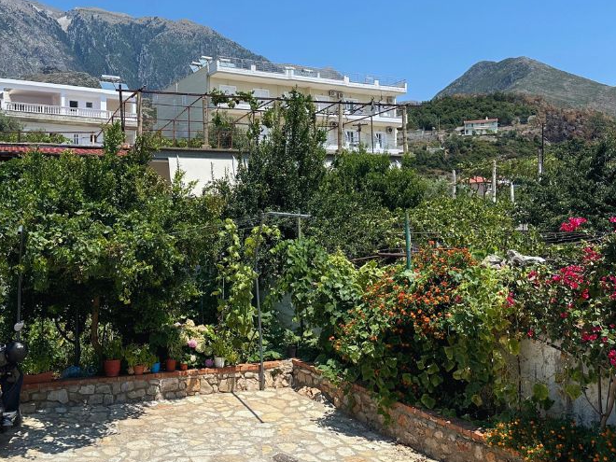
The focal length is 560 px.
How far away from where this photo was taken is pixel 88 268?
6.04 m

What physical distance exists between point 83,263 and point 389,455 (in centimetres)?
411

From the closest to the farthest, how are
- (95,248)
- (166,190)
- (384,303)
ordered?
(95,248) → (384,303) → (166,190)

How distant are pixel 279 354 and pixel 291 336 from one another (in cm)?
36

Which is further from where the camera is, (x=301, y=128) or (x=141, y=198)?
(x=301, y=128)

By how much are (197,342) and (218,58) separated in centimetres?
3761

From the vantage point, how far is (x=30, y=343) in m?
7.31

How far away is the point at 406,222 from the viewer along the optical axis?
26.9 feet

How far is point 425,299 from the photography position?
6.55 meters

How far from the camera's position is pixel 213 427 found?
7.16m

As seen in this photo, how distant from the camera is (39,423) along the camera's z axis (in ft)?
22.5

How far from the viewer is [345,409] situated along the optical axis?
7987mm

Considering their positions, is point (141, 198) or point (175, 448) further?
point (141, 198)

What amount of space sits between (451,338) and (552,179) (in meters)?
15.8

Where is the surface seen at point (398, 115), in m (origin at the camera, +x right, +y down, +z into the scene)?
(8.24, -10.77, 53.20)

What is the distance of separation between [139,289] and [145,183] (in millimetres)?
1611

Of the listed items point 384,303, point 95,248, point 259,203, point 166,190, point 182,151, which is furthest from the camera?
point 182,151

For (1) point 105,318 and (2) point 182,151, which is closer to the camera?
(1) point 105,318

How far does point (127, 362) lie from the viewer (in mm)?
8057

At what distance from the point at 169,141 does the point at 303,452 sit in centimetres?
1165

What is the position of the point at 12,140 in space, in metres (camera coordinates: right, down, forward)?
(-12.88, -3.96, 23.31)

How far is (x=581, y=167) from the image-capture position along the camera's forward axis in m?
19.1

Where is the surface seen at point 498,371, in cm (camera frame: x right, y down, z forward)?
(198, 147, 614)
